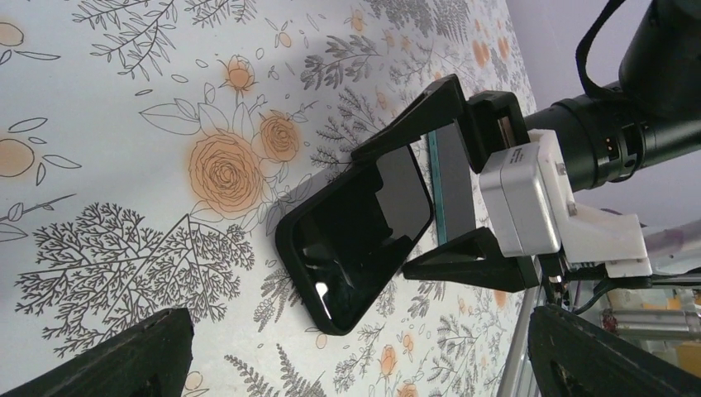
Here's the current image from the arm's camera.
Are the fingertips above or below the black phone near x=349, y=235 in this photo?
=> below
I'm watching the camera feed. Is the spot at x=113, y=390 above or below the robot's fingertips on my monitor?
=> below
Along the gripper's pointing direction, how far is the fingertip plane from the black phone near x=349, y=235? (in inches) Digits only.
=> 4.6
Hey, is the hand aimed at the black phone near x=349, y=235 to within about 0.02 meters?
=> no
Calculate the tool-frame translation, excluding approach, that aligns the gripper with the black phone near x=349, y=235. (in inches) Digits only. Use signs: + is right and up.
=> -0.2, -1.6
